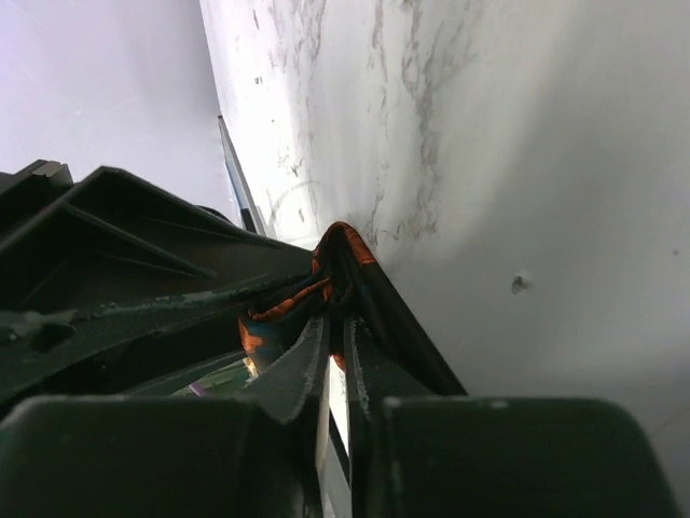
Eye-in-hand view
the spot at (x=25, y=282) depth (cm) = 11.7
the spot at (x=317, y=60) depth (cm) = 14.1
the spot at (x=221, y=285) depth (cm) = 13.2
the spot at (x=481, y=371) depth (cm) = 8.9
